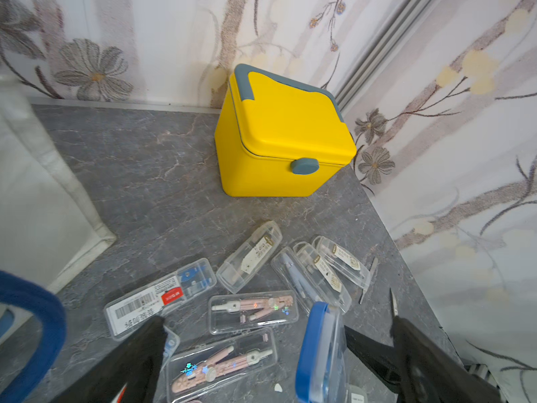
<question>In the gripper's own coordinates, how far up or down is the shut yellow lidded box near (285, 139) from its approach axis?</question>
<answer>Go 17 mm up.</answer>
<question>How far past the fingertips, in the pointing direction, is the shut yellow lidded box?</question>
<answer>249 mm in the pointing direction.</answer>
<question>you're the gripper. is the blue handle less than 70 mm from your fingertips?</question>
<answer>no</answer>
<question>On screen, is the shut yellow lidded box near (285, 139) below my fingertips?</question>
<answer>No.</answer>
